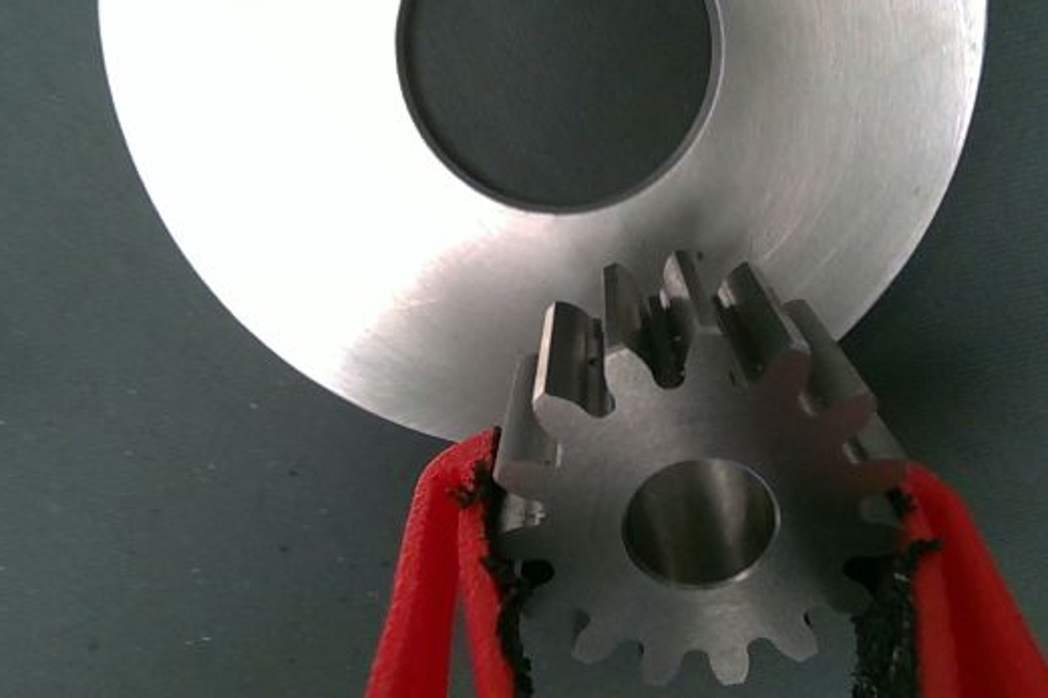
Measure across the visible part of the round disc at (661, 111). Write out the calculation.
True size ≈ 13.4 cm
Edges: (117, 111), (970, 111)
Size in the image = 970 − 117 = 853 px
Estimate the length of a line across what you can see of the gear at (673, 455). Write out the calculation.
True size ≈ 4.7 cm
Edges: (573, 307), (809, 655)
Size in the image = √((809 − 573)² + (655 − 307)²) = 420 px
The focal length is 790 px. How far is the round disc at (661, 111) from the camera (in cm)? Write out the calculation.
Depth = focal length × true size ÷ size in the image = 790 × 13.4 ÷ 853 = 12.4 cm
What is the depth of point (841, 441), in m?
0.07
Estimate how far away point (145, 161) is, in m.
0.12
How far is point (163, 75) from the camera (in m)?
0.12
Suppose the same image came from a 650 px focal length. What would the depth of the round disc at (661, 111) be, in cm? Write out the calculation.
Depth = focal length × true size ÷ size in the image = 650 × 13.4 ÷ 853 = 10.2 cm
